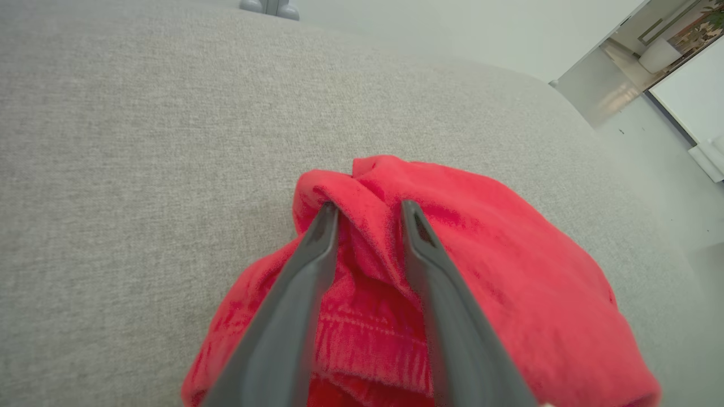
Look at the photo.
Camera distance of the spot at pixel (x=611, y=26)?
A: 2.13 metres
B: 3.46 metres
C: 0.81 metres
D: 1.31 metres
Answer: C
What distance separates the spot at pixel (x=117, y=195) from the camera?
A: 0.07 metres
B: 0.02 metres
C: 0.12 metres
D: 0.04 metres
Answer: C
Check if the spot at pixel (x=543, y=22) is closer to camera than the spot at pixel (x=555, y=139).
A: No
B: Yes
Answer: A
